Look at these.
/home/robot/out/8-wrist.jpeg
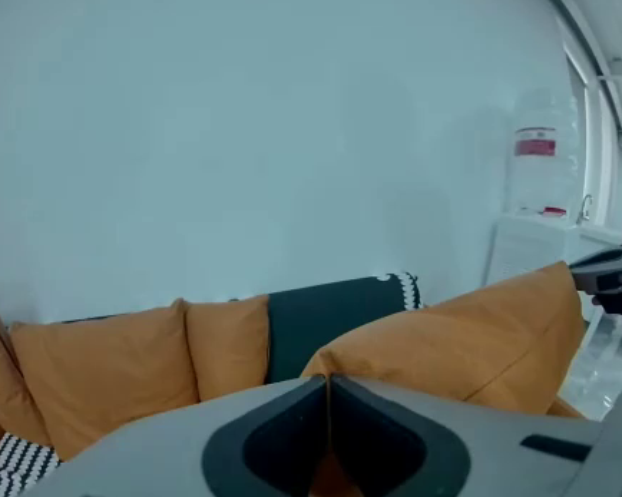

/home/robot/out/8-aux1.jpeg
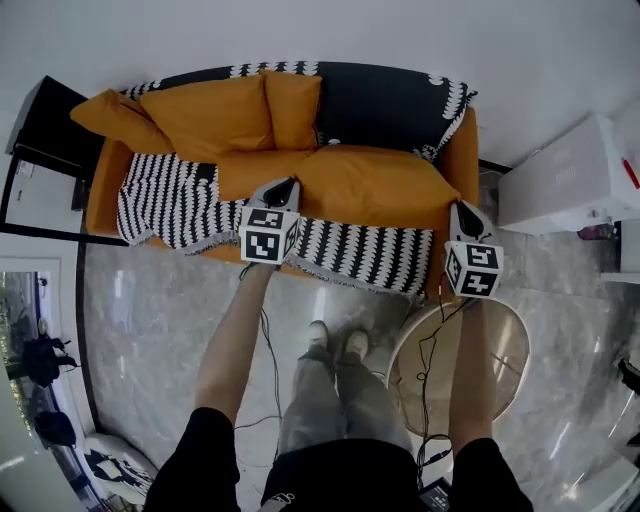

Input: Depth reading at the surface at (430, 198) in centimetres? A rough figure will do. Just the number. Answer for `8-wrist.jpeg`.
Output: 61
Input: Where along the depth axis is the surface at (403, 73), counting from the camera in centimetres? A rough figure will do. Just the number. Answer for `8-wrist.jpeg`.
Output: 49
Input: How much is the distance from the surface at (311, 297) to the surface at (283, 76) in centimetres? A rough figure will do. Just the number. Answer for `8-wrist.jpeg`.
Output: 54
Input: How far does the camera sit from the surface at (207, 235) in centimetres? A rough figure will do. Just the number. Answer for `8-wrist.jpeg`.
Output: 48
